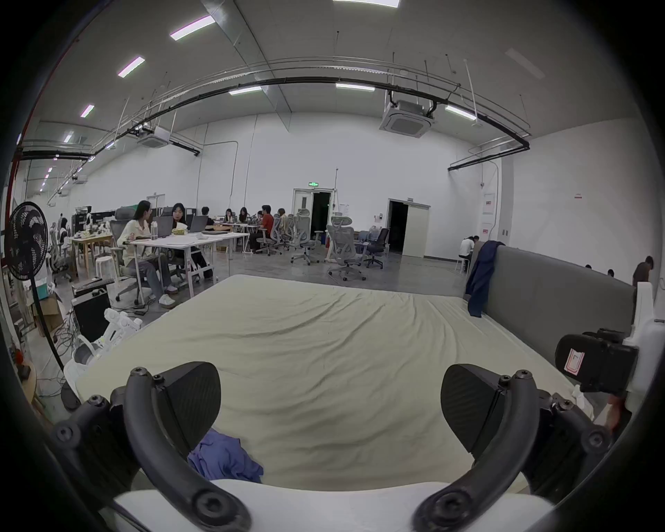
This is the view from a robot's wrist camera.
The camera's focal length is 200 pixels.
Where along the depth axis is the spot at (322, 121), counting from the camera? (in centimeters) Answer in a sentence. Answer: Relative to the camera, the spot at (322, 121) sits at a depth of 627.4cm.
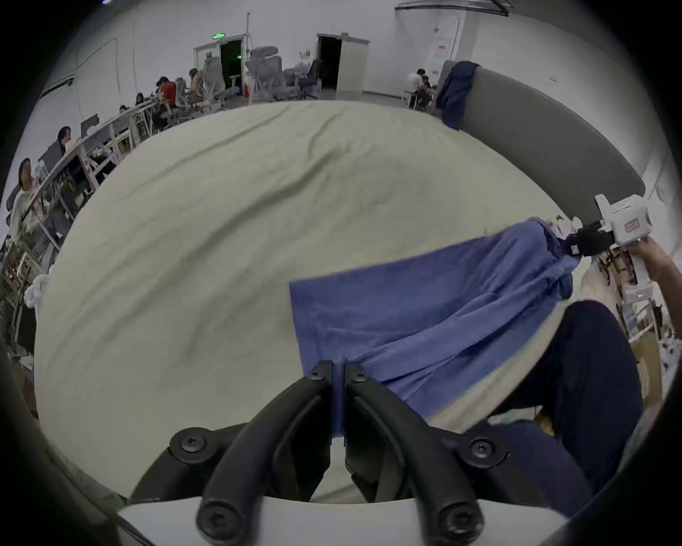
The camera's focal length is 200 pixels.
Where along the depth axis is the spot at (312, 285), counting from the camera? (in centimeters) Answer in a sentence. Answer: Relative to the camera, the spot at (312, 285) sits at a depth of 21.4cm.
